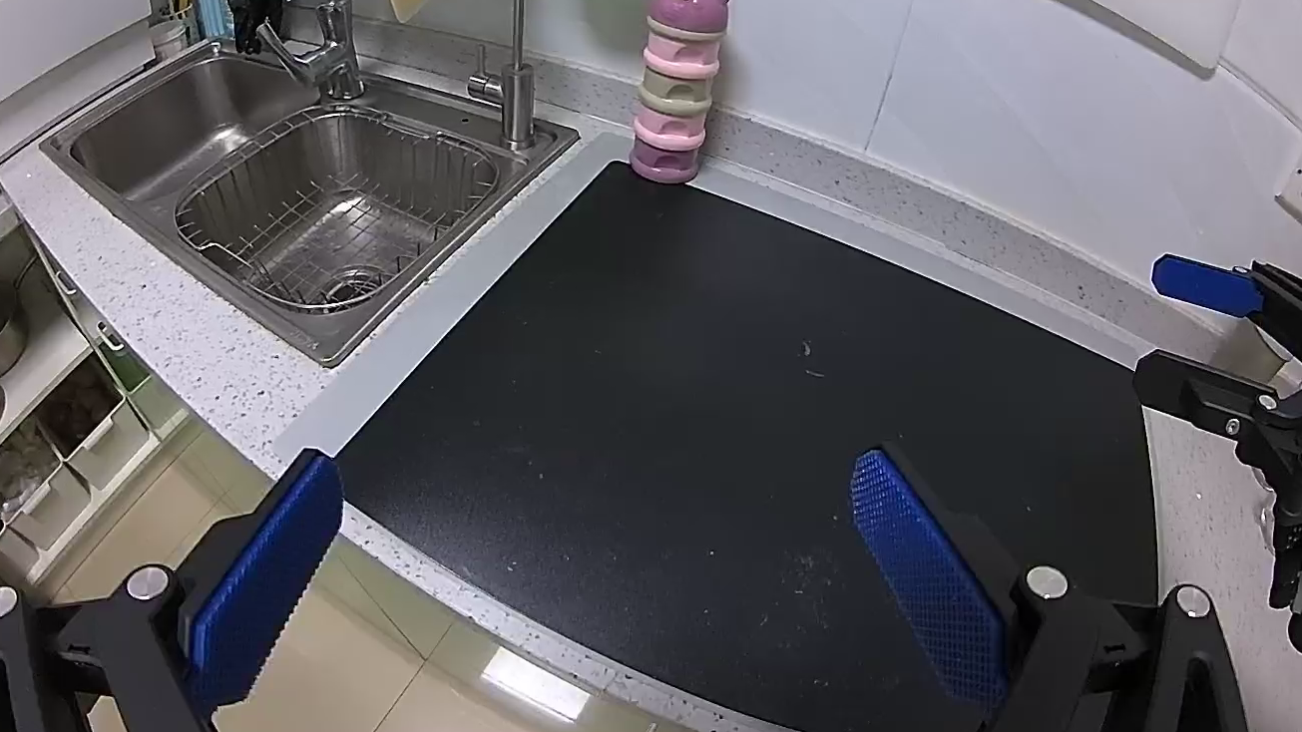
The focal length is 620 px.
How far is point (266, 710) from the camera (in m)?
0.822
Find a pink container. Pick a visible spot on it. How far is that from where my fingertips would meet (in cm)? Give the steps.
Where the fingertips would meet: at (589, 442), depth: about 13.1 cm
Pink container: at (655, 129), depth: about 60.1 cm
Ahead = object depth - fingertip depth = 60.1 - 13.1 = 47.0 cm
Right of the fingertips: about 6.6 cm
Down from the fingertips: about -18.8 cm
Total distance = sqrt(ahead^2 + right^2 + down^2) = sqrt(47.0^2 + 6.6^2 + (-18.8)^2) = 51.0 cm
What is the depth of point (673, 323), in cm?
49.4
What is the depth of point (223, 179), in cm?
63.3
